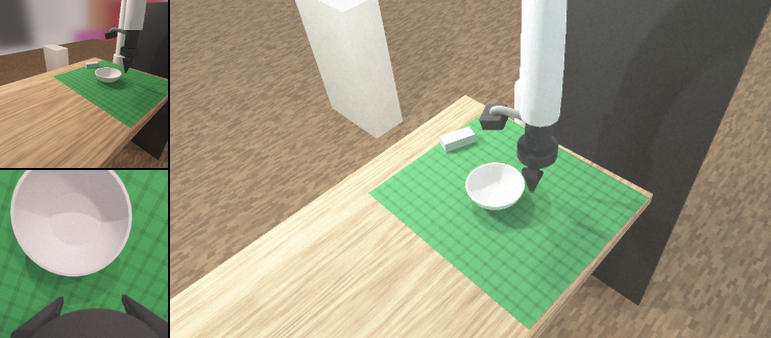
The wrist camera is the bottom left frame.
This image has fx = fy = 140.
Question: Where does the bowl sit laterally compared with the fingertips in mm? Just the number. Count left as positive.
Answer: 25

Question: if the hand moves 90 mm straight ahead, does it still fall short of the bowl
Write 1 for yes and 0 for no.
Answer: 0

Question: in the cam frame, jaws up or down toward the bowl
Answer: up

